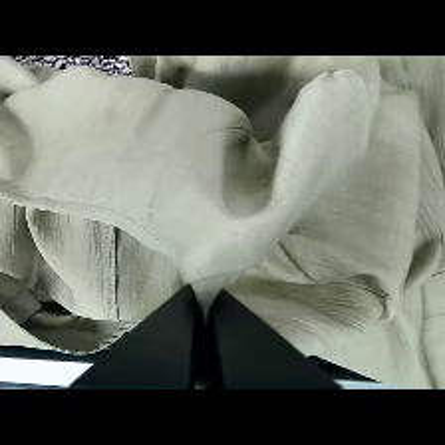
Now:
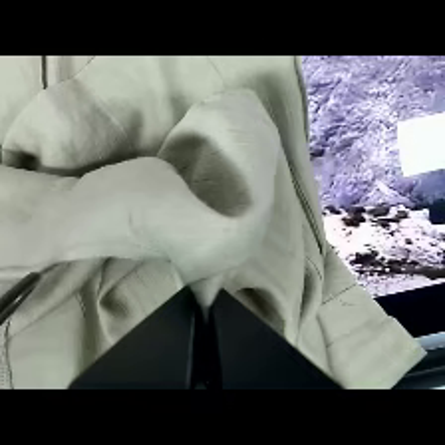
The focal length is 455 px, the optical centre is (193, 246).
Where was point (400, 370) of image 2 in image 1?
out of view
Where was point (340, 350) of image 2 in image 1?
[436, 327]
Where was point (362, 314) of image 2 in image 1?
out of view
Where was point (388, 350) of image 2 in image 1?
out of view
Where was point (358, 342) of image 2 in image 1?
out of view
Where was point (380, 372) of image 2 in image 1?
out of view
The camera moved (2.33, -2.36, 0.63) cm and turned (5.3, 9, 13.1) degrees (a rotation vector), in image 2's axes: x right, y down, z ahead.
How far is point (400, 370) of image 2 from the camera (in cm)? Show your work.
Match in image 1: out of view, so can't triangulate
Depth ≈ 33.8 cm
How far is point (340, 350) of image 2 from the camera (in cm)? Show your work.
Match in image 1: (436, 327)
Lens distortion: small
Without the rotation = (436, 327) rotated by (-5.3, -9, -13.1) degrees = (370, 317)
Disparity in y = 317 - 350 = -33 px
Pixels from centre = 317 - 246 = 71 px
Depth = (focal length · move down - pixels from centre · move ahead) / disparity = (455 · (-2.36) - 71 · 0.63) / (-33) = (-1073.8 - 44.73) / (-33) = -1118.53 / (-33) = 33.9 cm
